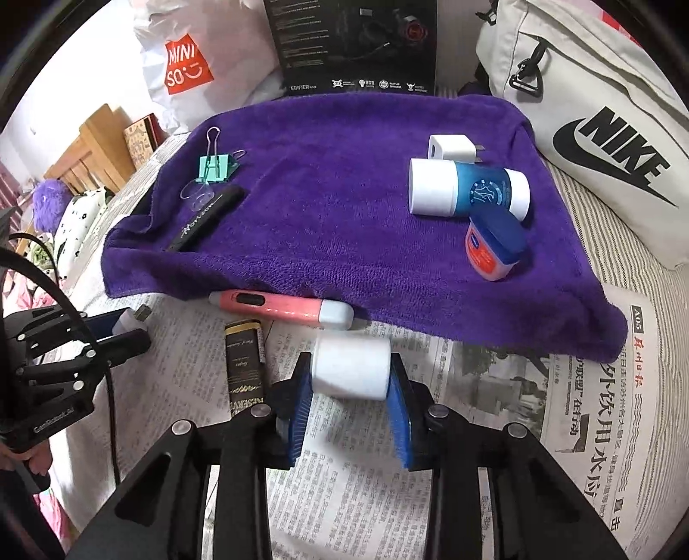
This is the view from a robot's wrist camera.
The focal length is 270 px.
Prompt: Can you tell whether the white cylinder at <350, 366> is broader than 2 centimetres? (Y/N)
Response: Y

Prompt: Estimate how far from the lens the white charger plug at <443, 146> is.
Response: ~15.8 centimetres

Prompt: At what distance from the camera does the white cylinder at <350, 366> appear?
Response: ~10.3 centimetres

